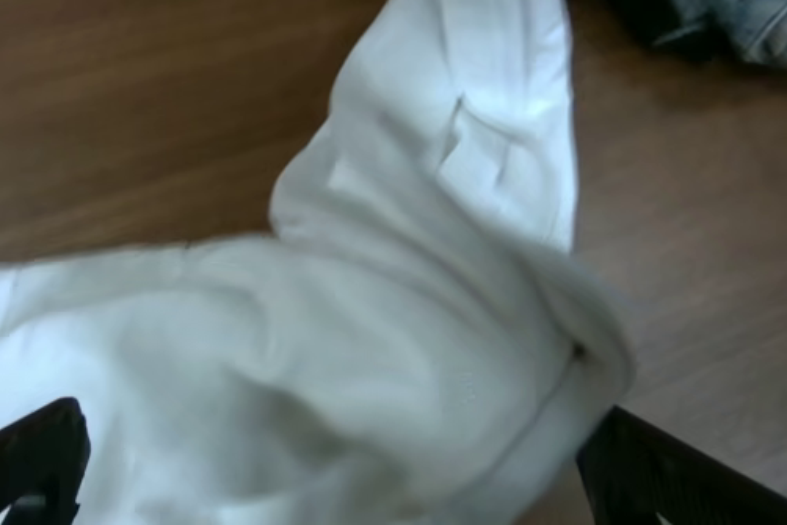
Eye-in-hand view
How far apart are the jaw tips and the white cloth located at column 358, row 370? Answer in cm. Round it. Just the number.
12

